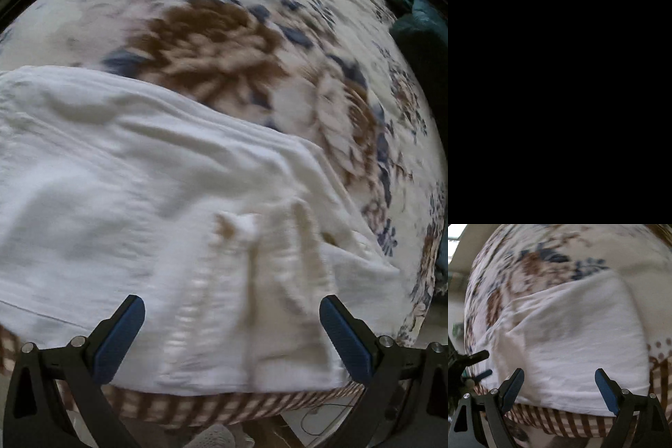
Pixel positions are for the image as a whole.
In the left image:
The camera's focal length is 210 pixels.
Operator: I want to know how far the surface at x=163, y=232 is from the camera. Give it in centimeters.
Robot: roughly 14.3 cm
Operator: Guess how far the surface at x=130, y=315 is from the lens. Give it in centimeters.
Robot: roughly 8.9 cm
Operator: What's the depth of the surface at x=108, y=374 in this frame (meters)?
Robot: roughly 0.059 m
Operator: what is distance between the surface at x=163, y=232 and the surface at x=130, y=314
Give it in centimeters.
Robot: roughly 6.6 cm
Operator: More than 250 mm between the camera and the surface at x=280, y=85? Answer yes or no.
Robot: no
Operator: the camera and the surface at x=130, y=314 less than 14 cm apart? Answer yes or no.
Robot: yes
